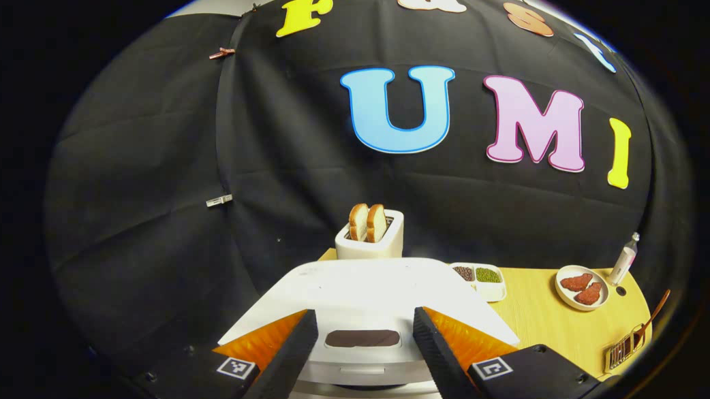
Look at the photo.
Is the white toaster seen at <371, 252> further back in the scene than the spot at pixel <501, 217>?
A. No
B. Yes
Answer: A.
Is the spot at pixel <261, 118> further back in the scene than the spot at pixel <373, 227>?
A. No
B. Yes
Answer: B.
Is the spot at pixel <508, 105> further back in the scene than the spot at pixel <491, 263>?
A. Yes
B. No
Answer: B.
